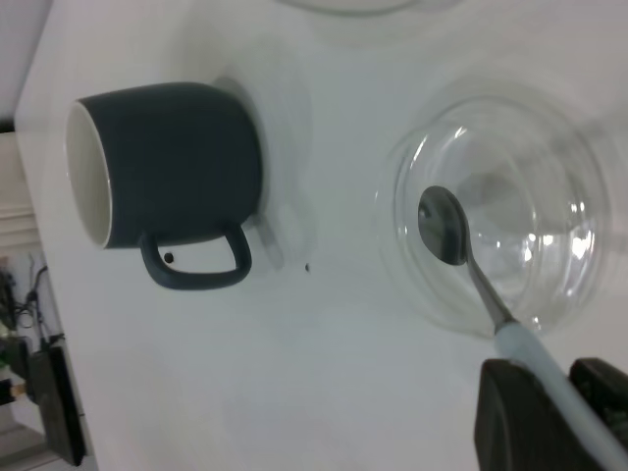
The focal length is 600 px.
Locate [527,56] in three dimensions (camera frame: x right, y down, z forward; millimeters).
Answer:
(72, -61, 200)

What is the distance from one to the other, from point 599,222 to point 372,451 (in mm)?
176

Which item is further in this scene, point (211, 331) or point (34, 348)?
point (34, 348)

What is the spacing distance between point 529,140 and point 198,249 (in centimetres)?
28.4

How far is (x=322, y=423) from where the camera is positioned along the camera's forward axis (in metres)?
0.345

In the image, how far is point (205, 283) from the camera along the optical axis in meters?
0.316

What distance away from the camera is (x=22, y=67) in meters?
0.730

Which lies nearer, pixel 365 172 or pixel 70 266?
pixel 365 172

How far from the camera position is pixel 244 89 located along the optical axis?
13.59 inches

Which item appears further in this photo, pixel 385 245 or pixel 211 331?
pixel 211 331

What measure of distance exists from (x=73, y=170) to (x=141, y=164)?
0.075 m

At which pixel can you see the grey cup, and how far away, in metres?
[167, 163], 0.306 metres

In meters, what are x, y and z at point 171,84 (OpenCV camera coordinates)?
(-0.078, -0.088, 0.339)

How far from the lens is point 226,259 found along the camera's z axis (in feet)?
1.333

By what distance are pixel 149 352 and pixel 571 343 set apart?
1.473 ft

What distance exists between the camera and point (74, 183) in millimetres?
352

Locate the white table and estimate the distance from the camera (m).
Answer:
(293, 392), 0.365 m

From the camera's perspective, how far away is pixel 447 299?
24.6 cm

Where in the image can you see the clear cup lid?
(549, 157)

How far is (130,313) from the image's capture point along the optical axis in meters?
0.602

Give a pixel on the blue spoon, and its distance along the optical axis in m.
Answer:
[470, 270], 0.226 m
